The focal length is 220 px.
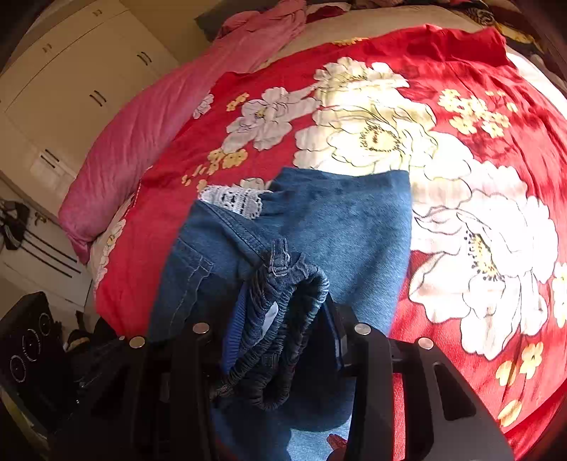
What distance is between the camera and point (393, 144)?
0.554 ft

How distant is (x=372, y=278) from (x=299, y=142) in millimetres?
168

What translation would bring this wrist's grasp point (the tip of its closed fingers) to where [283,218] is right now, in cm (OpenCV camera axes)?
(0.1, -4.7, 2.6)

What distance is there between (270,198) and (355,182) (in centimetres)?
6.3

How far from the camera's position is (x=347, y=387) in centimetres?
8.8

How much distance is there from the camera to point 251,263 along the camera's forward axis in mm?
135

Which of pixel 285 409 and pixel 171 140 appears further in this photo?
pixel 171 140

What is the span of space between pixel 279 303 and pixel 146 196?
0.476 m

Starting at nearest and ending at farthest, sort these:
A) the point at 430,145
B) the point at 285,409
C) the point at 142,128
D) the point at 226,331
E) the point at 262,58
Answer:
the point at 226,331
the point at 285,409
the point at 430,145
the point at 142,128
the point at 262,58

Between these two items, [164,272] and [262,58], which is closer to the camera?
[164,272]

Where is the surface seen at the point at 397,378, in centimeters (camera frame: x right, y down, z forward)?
(6.4, 8.0, 8.8)

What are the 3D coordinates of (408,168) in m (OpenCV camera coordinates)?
(0.101, -0.051, 0.146)

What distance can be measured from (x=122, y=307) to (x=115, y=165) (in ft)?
1.359

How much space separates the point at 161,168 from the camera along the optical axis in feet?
1.359

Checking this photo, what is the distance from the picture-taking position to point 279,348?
0.103 metres

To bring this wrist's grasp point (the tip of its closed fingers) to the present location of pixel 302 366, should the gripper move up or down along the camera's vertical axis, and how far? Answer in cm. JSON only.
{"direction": "down", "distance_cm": 3.6}

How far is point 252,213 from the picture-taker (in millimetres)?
165

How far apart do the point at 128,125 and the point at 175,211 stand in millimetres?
420

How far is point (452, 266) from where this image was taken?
0.101 meters

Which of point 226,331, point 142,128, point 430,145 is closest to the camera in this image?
point 226,331

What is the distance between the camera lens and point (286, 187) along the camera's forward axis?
16.4cm

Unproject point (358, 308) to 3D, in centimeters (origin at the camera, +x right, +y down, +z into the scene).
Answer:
(4.1, 4.0, 10.7)

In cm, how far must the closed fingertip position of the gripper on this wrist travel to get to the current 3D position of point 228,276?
3.7

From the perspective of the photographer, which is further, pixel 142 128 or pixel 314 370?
pixel 142 128

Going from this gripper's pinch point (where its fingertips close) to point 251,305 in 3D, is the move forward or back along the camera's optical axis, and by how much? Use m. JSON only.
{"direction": "back", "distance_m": 0.028}

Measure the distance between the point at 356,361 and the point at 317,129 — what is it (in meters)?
0.221

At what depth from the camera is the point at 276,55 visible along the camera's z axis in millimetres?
627
